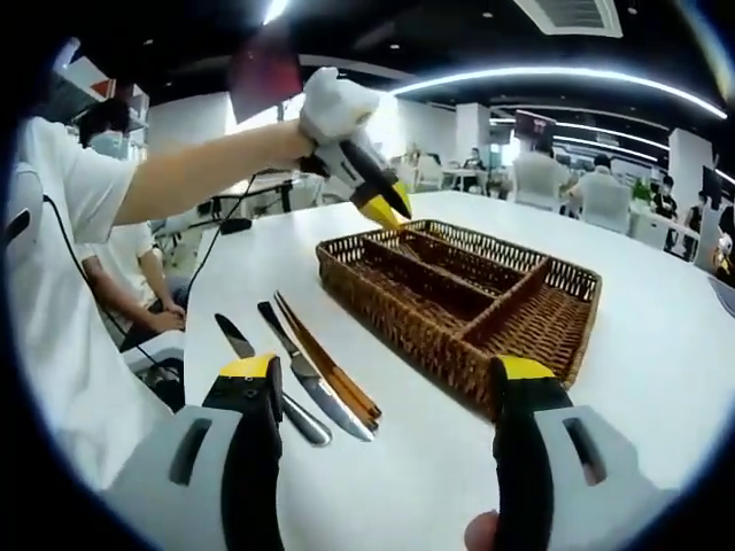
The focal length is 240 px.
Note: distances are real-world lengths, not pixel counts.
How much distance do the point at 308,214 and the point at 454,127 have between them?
5928mm

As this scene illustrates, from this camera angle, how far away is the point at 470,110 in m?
4.71

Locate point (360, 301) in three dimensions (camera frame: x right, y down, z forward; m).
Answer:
(-0.024, 0.049, 0.267)

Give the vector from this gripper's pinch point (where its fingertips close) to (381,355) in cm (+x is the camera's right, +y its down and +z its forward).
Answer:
(-1.2, 3.8, 9.1)

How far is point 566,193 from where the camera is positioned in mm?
1668

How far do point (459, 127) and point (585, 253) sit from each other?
575.4 cm

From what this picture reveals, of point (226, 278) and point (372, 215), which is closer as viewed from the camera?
point (372, 215)

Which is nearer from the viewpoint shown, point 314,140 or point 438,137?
point 314,140

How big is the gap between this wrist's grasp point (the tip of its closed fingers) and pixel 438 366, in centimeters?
7.6

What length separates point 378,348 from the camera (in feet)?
0.75

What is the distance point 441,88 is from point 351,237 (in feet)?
18.26

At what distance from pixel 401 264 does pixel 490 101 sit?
588.0 centimetres

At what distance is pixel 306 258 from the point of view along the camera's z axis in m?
0.43

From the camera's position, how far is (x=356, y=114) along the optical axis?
225 millimetres

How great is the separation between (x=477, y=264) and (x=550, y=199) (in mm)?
2023

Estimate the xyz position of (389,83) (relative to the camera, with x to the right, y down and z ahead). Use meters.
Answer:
(0.162, -3.639, 4.173)

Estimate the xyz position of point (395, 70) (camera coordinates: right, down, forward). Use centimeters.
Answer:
(24.6, -341.1, 350.9)

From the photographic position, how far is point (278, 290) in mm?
324

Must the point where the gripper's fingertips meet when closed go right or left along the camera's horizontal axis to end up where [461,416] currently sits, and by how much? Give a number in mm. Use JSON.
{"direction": "right", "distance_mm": 49}

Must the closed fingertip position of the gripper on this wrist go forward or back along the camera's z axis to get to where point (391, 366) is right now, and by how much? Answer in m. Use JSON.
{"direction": "forward", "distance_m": 0.077}

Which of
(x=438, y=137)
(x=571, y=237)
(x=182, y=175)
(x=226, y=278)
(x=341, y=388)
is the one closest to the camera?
(x=341, y=388)

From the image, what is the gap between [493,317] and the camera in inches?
8.16

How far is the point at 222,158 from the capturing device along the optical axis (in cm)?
22.0

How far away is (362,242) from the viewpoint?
15.46 inches

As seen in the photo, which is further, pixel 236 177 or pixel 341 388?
pixel 236 177

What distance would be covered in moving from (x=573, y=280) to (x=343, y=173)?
0.34 meters

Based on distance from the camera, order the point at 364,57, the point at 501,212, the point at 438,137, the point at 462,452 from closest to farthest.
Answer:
1. the point at 462,452
2. the point at 501,212
3. the point at 364,57
4. the point at 438,137
